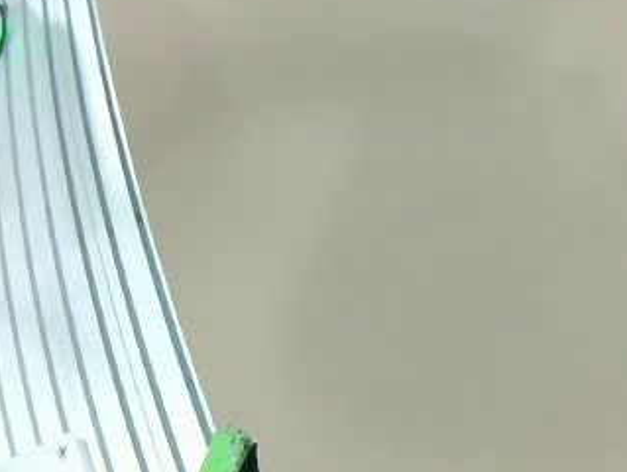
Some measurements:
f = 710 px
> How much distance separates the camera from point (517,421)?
13.8 inches
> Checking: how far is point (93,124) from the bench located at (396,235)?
16.6 inches
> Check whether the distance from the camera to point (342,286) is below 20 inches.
Yes
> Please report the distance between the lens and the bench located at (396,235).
16.3 inches
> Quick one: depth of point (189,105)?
19.4 inches
